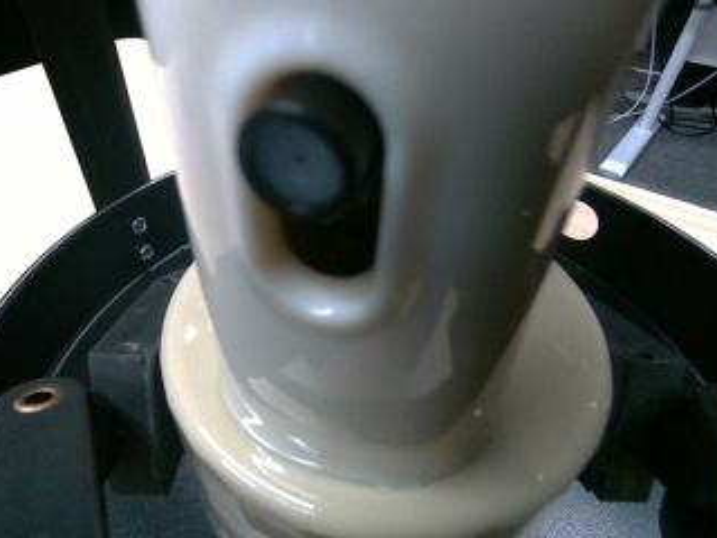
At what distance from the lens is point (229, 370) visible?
2.44 inches

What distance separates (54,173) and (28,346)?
16.2cm

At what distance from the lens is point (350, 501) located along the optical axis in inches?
2.33

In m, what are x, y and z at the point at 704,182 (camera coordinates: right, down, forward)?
(0.971, -0.243, 1.453)

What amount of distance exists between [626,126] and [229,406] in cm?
186.8

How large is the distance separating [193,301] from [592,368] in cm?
6.2

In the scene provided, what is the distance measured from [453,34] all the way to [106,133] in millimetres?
172

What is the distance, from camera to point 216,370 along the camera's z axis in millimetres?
68

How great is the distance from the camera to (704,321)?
186 millimetres

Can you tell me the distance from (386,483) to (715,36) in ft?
5.892

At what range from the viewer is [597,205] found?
0.709ft

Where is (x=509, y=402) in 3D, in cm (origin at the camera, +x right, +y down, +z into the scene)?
(2.1, 1.9, 7.0)

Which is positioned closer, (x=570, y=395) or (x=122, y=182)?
(x=570, y=395)

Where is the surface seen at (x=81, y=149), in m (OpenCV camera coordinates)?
(-0.100, -0.044, 0.167)

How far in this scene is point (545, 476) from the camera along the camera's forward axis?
0.208ft

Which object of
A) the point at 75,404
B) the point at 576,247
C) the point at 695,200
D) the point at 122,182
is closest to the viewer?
the point at 75,404

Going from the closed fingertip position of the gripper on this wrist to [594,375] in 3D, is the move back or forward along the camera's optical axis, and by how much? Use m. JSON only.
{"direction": "back", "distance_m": 0.039}

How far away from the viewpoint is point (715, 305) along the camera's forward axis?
18.2 centimetres

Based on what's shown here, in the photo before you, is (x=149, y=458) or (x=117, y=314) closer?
(x=149, y=458)

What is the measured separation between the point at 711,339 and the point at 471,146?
0.621ft

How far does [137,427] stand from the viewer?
7.1 centimetres

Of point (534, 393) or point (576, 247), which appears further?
point (576, 247)

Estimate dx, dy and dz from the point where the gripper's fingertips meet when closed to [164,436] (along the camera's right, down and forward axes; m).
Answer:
(-0.029, 0.018, -0.039)

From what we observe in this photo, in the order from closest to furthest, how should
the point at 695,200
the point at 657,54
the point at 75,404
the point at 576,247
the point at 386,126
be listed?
the point at 386,126, the point at 75,404, the point at 576,247, the point at 695,200, the point at 657,54

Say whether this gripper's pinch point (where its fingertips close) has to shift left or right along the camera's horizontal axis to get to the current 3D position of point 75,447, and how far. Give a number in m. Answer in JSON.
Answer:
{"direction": "left", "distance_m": 0.033}

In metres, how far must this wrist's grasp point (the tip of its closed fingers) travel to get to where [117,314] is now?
0.127

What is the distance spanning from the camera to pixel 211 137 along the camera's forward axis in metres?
0.042
